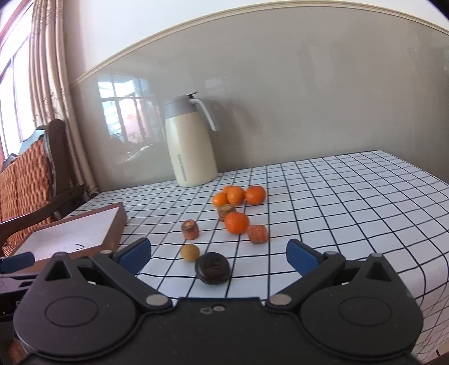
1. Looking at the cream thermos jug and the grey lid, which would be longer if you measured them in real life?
cream thermos jug
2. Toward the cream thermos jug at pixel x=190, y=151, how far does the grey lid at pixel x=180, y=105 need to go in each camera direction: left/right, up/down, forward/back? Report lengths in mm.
31 right, 130 down and 32 forward
